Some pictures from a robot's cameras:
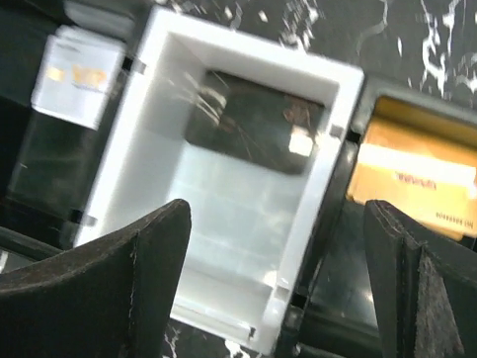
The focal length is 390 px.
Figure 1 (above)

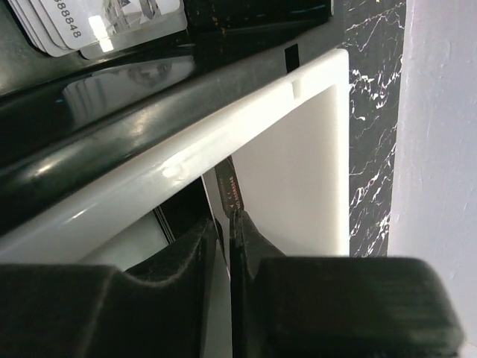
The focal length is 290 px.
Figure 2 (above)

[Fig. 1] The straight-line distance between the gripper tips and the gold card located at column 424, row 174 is one hundred thirty-seven millimetres.
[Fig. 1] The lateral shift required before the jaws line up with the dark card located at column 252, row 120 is twenty-two millimetres to the left.
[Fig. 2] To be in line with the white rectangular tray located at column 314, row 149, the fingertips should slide forty-one millimetres to the right.
